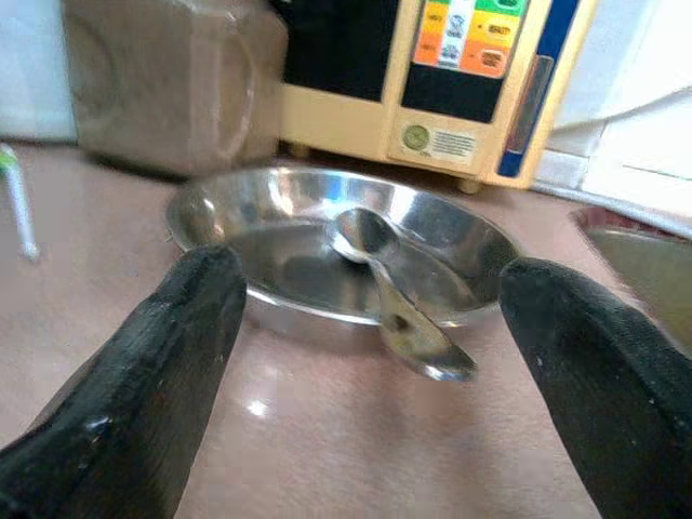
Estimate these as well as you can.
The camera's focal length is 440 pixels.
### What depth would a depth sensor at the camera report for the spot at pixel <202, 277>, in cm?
8.4 centimeters

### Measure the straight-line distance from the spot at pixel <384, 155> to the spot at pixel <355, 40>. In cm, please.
8.7 centimeters

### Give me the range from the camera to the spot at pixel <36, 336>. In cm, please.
14.6 centimeters

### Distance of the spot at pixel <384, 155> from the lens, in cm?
35.1 centimeters

